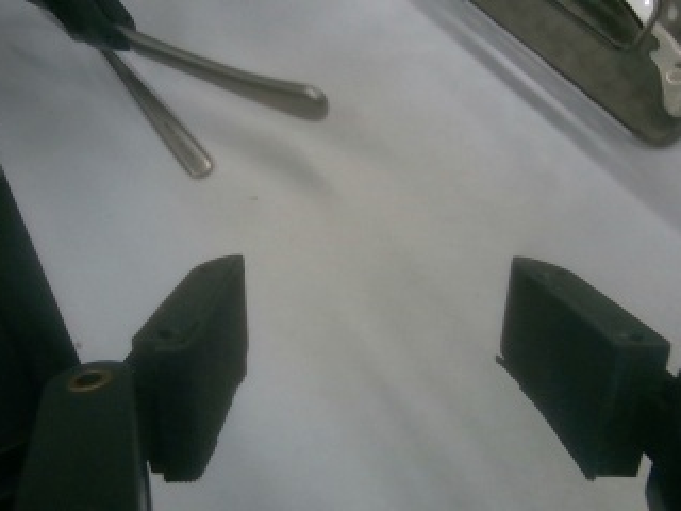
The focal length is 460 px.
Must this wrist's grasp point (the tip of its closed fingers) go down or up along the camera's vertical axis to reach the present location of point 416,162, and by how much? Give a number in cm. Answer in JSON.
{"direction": "up", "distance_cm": 5.0}

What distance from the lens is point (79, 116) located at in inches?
9.82

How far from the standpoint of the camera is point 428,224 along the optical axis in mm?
206

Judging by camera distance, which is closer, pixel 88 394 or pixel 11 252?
pixel 88 394

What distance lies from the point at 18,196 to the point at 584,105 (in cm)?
28.5

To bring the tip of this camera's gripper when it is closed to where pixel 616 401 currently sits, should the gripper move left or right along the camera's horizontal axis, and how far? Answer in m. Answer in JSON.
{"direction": "right", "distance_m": 0.035}

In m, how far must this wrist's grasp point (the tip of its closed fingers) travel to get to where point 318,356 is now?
0.084

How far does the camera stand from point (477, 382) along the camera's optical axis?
0.584 feet

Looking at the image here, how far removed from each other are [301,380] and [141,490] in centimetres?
13.7

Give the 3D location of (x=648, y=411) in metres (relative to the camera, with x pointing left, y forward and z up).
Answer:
(-0.046, 0.070, -0.024)

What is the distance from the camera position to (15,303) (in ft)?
0.792

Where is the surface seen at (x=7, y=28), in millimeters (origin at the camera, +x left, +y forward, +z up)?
(208, 283, 142)

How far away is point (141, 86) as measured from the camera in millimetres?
252

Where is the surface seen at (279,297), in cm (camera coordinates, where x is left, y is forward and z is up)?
(2.6, 19.9, -1.8)

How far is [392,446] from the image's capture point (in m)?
0.172

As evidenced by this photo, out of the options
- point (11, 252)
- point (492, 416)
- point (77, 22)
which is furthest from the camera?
point (11, 252)

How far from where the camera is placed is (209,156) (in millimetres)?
230

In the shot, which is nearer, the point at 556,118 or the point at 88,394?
the point at 88,394

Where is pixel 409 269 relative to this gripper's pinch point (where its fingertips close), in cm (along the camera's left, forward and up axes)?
(-2.2, 8.6, 0.1)

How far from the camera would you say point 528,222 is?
0.662 feet

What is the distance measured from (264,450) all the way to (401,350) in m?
0.065

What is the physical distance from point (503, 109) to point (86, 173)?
0.694ft

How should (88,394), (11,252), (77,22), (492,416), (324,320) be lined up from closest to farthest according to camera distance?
1. (88,394)
2. (492,416)
3. (324,320)
4. (77,22)
5. (11,252)

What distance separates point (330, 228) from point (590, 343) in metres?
0.144

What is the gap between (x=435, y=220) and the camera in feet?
0.677

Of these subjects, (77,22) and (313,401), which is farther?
(77,22)

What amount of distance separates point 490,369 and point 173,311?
13.8 centimetres
